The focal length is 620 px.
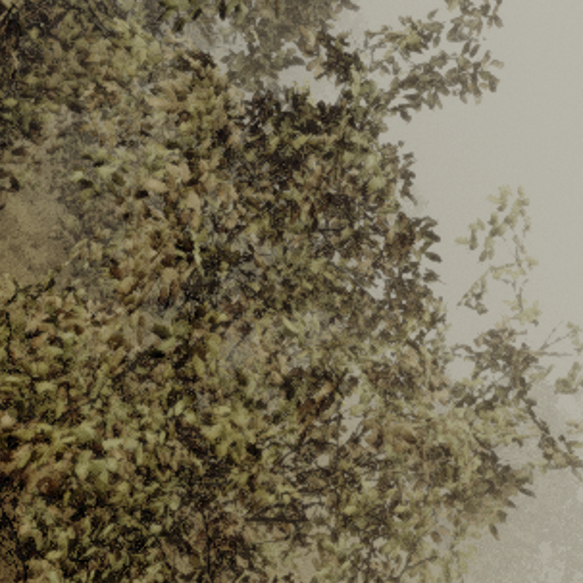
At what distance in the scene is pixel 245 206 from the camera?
3.64 metres

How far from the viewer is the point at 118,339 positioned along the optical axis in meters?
2.89

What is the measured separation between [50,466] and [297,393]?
1.40 meters

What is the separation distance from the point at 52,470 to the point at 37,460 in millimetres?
604

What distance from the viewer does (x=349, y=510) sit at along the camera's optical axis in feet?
12.7

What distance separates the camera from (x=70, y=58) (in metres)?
5.74

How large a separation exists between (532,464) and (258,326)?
9.21 feet

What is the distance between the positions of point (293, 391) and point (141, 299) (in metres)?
0.92

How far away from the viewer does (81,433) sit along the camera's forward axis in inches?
127

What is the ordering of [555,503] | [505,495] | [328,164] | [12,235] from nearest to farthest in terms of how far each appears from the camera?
[328,164] → [505,495] → [12,235] → [555,503]

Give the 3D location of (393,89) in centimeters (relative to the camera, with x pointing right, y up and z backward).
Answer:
(74, 147, -429)

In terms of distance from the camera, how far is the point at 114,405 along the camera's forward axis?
401 centimetres

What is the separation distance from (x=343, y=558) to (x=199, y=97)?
10.2ft

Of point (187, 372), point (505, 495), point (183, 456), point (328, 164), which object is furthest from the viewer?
point (505, 495)

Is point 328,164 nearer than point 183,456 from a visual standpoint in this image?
No

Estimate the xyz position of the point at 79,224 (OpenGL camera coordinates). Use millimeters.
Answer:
(-3199, 1074, -9411)

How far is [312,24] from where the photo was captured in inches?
228

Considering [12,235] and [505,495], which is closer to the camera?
[505,495]

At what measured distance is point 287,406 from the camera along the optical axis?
3.31 metres

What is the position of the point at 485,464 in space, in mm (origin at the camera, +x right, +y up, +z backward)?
(1524, -1323, -4886)

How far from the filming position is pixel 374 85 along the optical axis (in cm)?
338

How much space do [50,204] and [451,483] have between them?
363 inches

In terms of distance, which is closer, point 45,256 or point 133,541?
point 133,541
